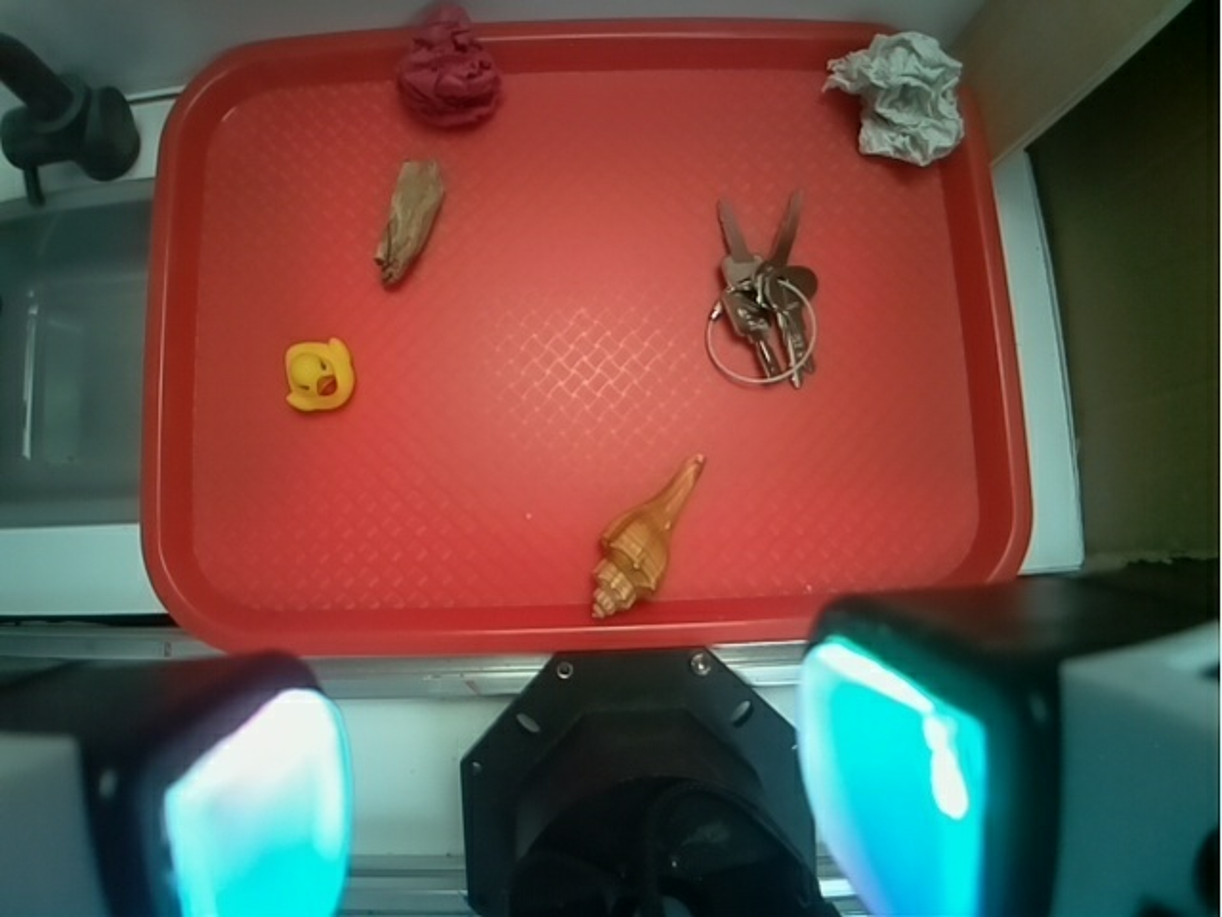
(1) If you had to point to where the duck isn't, would you point right or left of centre?
Solution: right
(2) With the gripper at the image centre, which of its sides is less likely to bump the duck, left or right?
Solution: right
